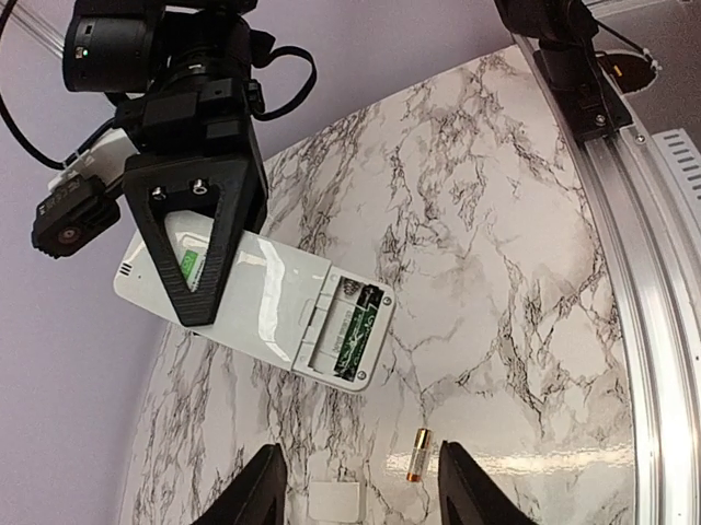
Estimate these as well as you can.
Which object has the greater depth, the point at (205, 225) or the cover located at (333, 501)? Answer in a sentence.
The farther one is the cover located at (333, 501).

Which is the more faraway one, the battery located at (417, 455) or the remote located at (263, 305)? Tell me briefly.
the battery

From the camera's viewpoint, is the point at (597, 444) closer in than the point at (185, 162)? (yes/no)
no

